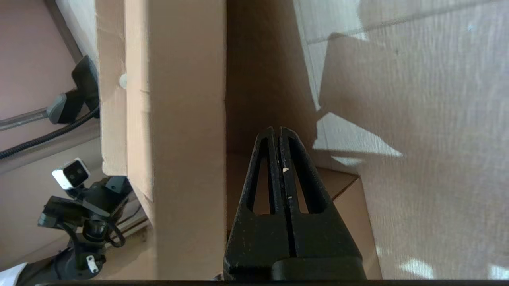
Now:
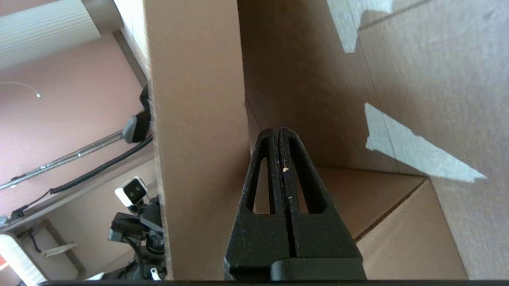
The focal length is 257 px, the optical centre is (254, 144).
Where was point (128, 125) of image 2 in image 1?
[55, 103]
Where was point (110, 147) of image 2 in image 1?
[29, 125]
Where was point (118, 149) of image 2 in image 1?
[40, 129]
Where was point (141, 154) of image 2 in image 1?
[69, 137]
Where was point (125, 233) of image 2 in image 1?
[60, 218]
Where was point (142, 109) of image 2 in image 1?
[74, 87]
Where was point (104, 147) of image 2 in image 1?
[21, 125]
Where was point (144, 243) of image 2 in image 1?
[81, 230]
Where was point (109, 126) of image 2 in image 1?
[30, 101]
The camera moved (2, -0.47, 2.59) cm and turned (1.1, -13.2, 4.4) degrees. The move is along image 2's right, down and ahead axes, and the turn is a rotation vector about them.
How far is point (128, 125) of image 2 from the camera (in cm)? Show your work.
Same point in image 1: (55, 103)
Lens distortion: small
Without the rotation = (55, 103) rotated by (-1.1, 13.2, -4.4) degrees = (135, 124)
Disparity in x = 135 - 128 = 7 px, too small to triangulate
Depth: about 122.6 cm
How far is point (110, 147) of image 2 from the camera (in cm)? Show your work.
Same point in image 1: (29, 125)
Lens distortion: small
Without the rotation = (29, 125) rotated by (-1.1, 13.2, -4.4) degrees = (117, 145)
Disparity in x = 117 - 110 = 7 px, too small to triangulate
Depth: about 130.5 cm
